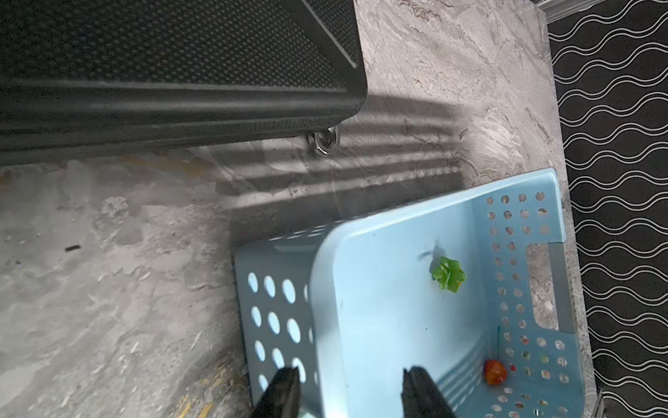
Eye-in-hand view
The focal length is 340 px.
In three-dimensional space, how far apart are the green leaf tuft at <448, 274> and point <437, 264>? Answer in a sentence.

Measured point to point, the green leaf tuft at <448, 274> and point <437, 264> are 1.4 cm apart.

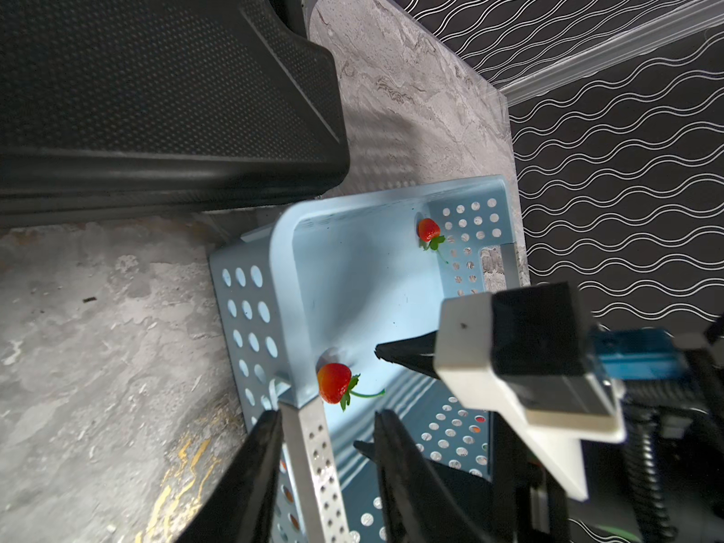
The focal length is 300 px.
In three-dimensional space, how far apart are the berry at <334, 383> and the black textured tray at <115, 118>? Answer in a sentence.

Measured point to point, the berry at <334, 383> and the black textured tray at <115, 118> are 18.9 cm apart.

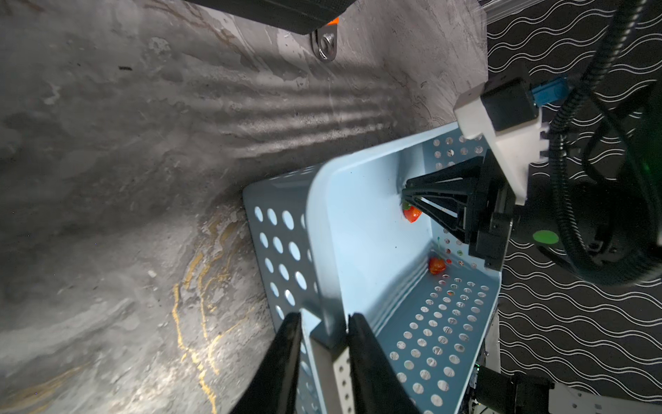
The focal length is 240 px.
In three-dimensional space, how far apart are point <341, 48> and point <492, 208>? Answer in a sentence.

Measured point to point, point <341, 48> and point <492, 208> are 19.7 cm apart.

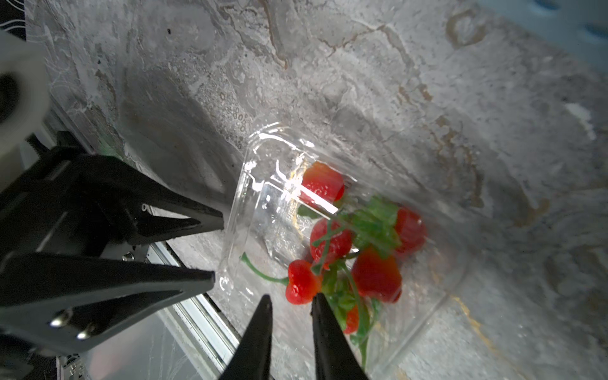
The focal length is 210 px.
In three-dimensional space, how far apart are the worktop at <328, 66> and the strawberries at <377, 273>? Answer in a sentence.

Measured point to point, the worktop at <328, 66> and the strawberries at <377, 273> are 10.3 cm apart.

